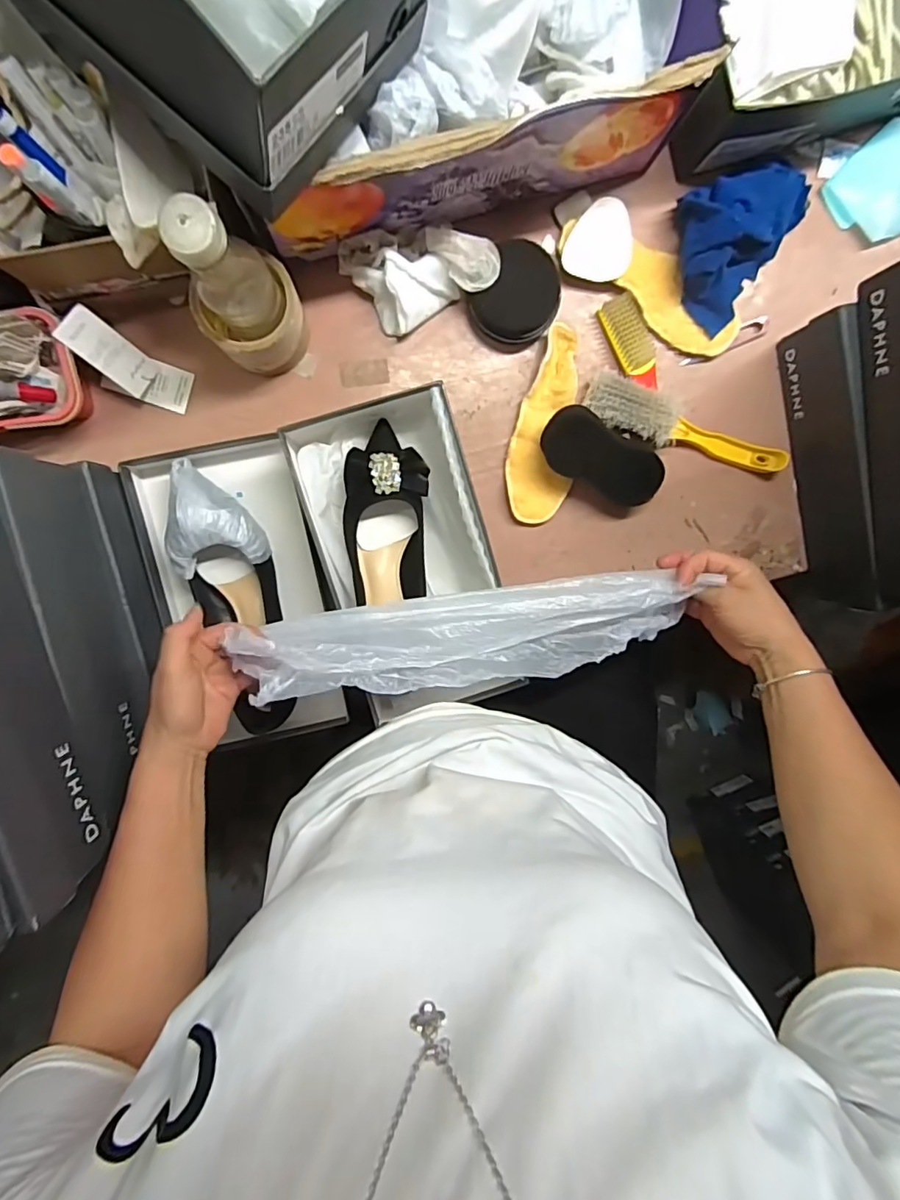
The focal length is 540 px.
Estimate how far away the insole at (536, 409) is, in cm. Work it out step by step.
Opposite edges: (551, 325), (535, 527)
Physical size across the view ≈ 21.4 cm
Apparent size = √((551 - 535)² + (527 - 325)²) = 203 px
Distance = focal length × physical size / apparent size = 540 × 21.4 / 203 = 56.9 cm
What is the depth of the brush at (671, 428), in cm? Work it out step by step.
Opposite edges: (587, 387), (778, 473)
Physical size across the view ≈ 22.4 cm
Apparent size = √((778 - 587)² + (473 - 387)²) = 209 px
Distance = focal length × physical size / apparent size = 540 × 22.4 / 209 = 57.9 cm
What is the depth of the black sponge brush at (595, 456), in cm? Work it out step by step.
Opposite edges: (545, 426), (658, 490)
Physical size across the view ≈ 13.7 cm
Apparent size = √((658 - 545)² + (490 - 426)²) = 130 px
Distance = focal length × physical size / apparent size = 540 × 13.7 / 130 = 56.9 cm
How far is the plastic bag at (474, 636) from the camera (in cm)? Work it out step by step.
Opposite edges: (224, 648), (723, 582)
Physical size across the view ≈ 44.7 cm
Apparent size = √((723 - 224)² + (648 - 582)²) = 503 px
Distance = focal length × physical size / apparent size = 540 × 44.7 / 503 = 48.0 cm
